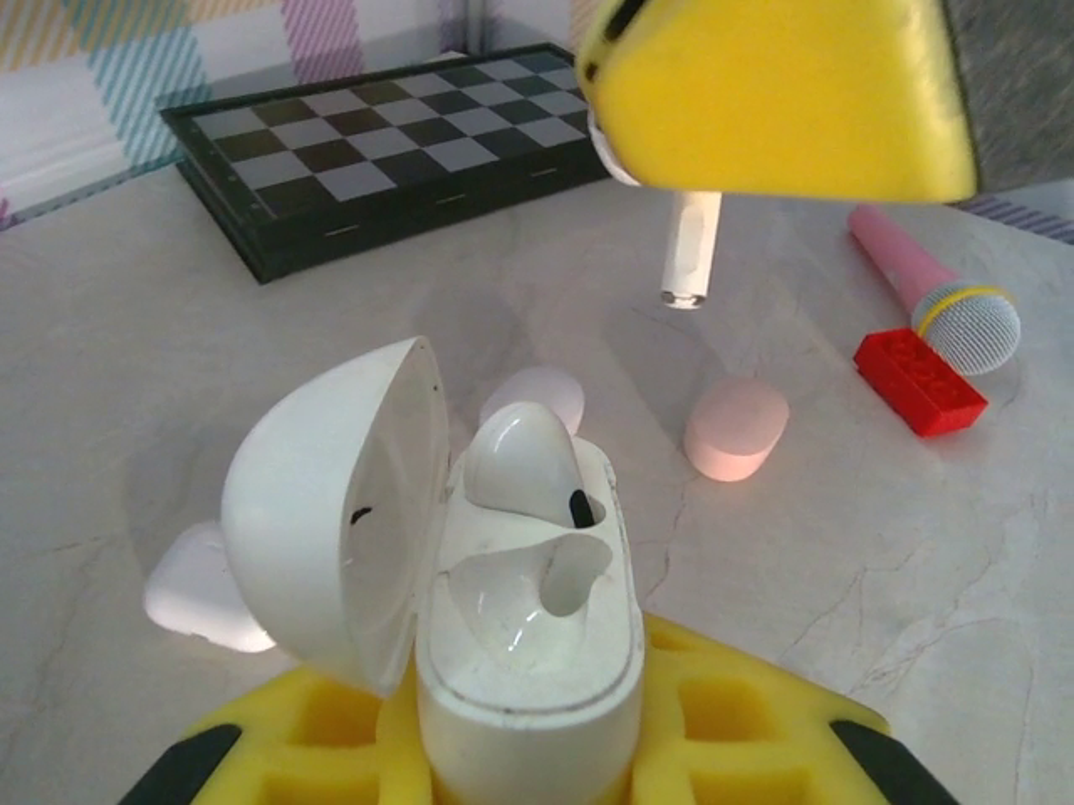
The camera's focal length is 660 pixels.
Jaw opening for the small white earbud located at [521, 470]? Report lengths in centimetres.
Answer:
1.3
Can you measure the small white earbud located at [521, 470] to the white plastic charging case located at [363, 557]? Report lengths in centimetres.
Answer:
2.2
